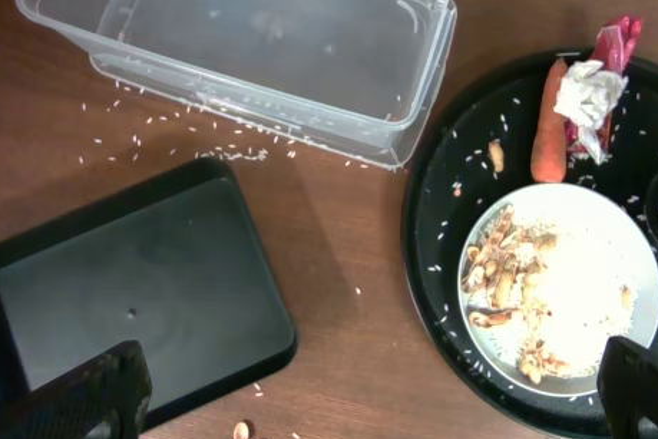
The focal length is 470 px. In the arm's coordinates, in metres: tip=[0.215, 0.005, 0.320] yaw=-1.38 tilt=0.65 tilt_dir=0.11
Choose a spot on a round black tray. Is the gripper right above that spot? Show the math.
Round black tray: at (493, 112)
Where the gripper would land: (355, 306)
Error right in the picture ≈ 0.131 m
Error up in the picture ≈ 0.184 m
Picture right, in the arm's axes = (cos(yaw), sin(yaw)) = (cos(-1.38), sin(-1.38)) = (0.190, -0.982)
Picture up, in the arm's axes = (-sin(yaw), cos(yaw)) = (0.982, 0.190)
Move = error right × picture right + error up × picture up = 0.131 × (0.190, -0.982) + 0.184 × (0.982, 0.190) = (0.206, -0.094) m
Target = tip + move = (0.215, 0.005) + (0.206, -0.094) = (0.421, -0.089) m
Length of the move = √(0.206² + (-0.094)²) = 0.226 m
Lined up (within 0.02 m)? 0.226 ≥ 0.02, so no
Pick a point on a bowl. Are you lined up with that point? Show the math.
Bowl: at (569, 207)
Where the gripper would land: (355, 306)
Error right in the picture ≈ 0.196 m
Error up in the picture ≈ 0.091 m
Picture right, in the arm's axes = (cos(yaw), sin(yaw)) = (cos(-1.38), sin(-1.38)) = (0.190, -0.982)
Picture up, in the arm's axes = (-sin(yaw), cos(yaw)) = (0.982, 0.190)
Move = error right × picture right + error up × picture up = 0.196 × (0.190, -0.982) + 0.091 × (0.982, 0.190) = (0.127, -0.175) m
Target = tip + move = (0.215, 0.005) + (0.127, -0.175) = (0.342, -0.170) m
Length of the move = √(0.127² + (-0.175)²) = 0.216 m
Lined up (within 0.02 m)? 0.216 ≥ 0.02, so no
